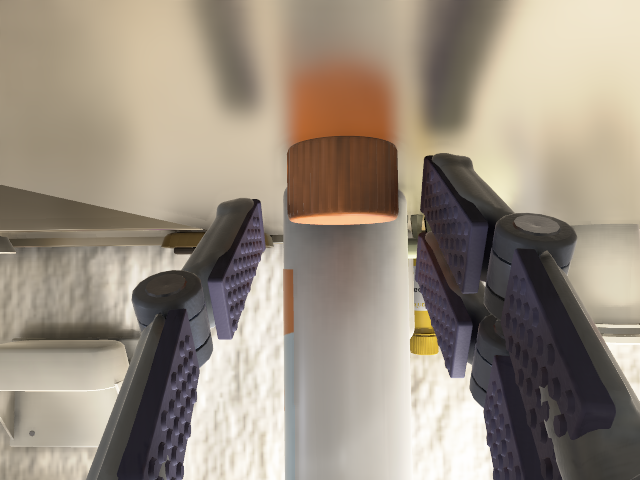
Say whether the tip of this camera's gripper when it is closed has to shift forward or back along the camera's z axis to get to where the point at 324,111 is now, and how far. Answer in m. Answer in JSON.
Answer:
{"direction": "back", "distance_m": 0.028}

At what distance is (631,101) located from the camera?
0.321ft

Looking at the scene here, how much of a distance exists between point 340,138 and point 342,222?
32 millimetres

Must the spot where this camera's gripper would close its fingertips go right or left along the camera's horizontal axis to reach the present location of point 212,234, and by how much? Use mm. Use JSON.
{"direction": "left", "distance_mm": 35}

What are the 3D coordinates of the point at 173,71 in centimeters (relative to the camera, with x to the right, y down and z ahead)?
(-2.6, -3.0, 8.0)

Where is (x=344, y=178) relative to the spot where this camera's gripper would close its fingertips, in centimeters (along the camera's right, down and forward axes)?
(0.1, -1.9, -0.9)

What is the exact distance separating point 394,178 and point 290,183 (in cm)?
3.1

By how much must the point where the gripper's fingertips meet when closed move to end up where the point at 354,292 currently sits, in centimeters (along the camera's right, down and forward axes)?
(0.7, 1.8, 4.2)

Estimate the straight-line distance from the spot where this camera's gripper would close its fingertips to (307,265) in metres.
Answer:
0.048

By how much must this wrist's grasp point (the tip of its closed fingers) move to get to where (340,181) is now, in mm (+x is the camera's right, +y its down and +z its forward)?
(-1, -18, -9)

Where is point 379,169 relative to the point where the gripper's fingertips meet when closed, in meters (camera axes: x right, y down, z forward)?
(0.011, -0.022, -0.005)

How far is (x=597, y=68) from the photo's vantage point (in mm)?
80

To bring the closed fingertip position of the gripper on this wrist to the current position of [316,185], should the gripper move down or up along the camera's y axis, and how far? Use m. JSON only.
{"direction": "up", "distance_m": 0.018}

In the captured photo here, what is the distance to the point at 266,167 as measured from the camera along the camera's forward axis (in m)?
0.163

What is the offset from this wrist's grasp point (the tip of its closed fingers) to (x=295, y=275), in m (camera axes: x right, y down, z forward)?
(-0.016, 0.012, 0.050)

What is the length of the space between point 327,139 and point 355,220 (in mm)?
28

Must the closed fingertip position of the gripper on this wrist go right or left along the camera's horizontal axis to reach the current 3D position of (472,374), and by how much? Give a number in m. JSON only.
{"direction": "right", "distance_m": 0.031}

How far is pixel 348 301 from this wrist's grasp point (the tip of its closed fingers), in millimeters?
47

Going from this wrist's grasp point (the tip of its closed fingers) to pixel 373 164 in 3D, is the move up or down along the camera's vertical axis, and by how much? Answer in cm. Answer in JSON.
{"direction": "up", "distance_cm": 2.3}

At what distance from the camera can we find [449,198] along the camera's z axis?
10.9 cm
